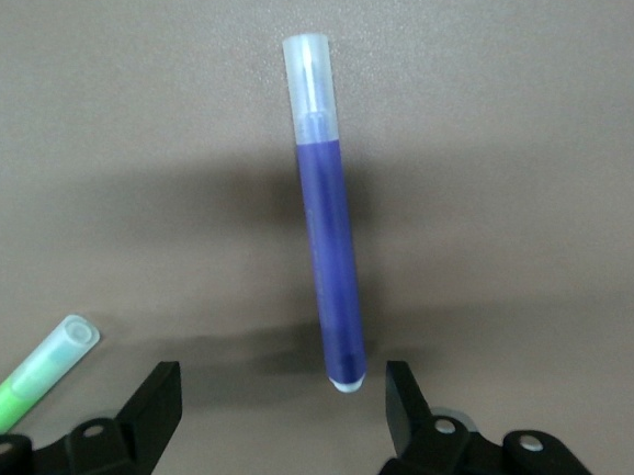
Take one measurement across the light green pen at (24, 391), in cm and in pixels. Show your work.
Real span ≈ 1.6 cm
Edges: (8, 375), (36, 403)
Span in the image = √((36 - 8)² + (403 - 375)²) = 40 px
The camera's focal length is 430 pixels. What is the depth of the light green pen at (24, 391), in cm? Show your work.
Distance from the camera = focal length × real span / span in the image = 430 × 1.6 / 40 = 17.2 cm
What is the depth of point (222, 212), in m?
0.16
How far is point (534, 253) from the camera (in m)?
0.16
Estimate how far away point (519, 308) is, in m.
0.17
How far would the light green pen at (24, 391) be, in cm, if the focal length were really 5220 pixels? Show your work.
Distance from the camera = focal length × real span / span in the image = 5220 × 1.6 / 40 = 208.8 cm
